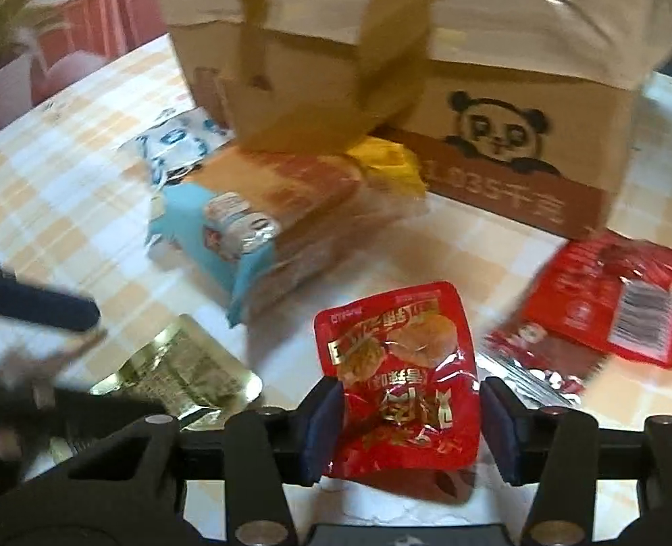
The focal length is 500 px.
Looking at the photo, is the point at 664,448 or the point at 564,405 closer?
the point at 664,448

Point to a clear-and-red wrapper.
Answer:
(539, 365)

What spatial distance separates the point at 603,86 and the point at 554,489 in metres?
0.152

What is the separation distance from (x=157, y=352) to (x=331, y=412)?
12.1 cm

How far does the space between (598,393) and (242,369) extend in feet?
0.449

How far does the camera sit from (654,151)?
26.8cm

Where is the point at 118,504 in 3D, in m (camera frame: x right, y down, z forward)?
(-0.032, 0.032, 0.061)

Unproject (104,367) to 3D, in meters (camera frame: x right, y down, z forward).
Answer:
(-0.106, 0.043, 0.210)

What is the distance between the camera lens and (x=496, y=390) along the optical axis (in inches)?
4.57

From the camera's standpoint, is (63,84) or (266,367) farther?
(63,84)

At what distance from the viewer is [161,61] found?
0.479 meters

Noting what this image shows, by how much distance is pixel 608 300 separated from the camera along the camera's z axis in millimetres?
185

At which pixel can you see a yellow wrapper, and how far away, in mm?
(383, 160), 230 mm

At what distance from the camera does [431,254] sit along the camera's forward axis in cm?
22.8

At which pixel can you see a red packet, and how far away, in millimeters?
[404, 379], 145 millimeters

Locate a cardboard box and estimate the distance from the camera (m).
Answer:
(521, 150), 0.201 m

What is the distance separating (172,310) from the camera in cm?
22.9

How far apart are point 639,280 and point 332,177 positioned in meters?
0.140

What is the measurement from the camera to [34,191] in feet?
1.103

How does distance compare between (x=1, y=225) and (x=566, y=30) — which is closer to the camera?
(x=566, y=30)

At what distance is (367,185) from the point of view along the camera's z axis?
0.222 m
